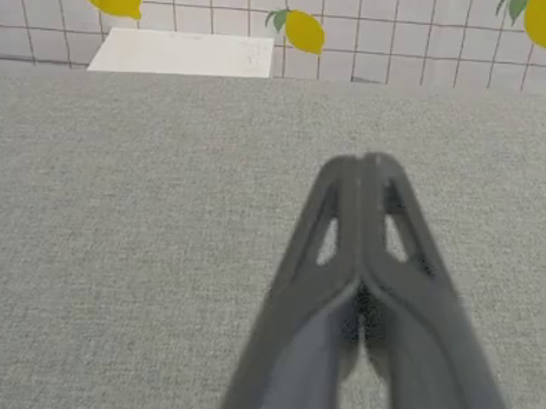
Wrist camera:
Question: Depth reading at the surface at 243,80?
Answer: 41.3 centimeters

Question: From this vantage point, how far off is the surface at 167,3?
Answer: 90.2 centimeters

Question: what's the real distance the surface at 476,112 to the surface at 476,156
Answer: 5.2 centimeters

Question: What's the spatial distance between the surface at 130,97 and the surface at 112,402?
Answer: 20.4 centimeters

